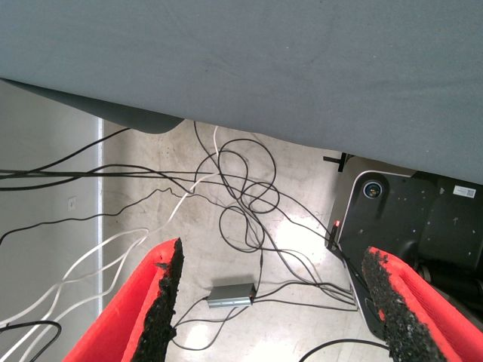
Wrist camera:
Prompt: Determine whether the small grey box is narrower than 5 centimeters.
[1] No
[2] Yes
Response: [1] No

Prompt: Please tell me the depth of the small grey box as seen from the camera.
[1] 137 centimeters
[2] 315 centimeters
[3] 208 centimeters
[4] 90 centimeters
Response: [1] 137 centimeters

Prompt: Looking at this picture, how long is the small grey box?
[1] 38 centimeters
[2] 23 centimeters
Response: [2] 23 centimeters

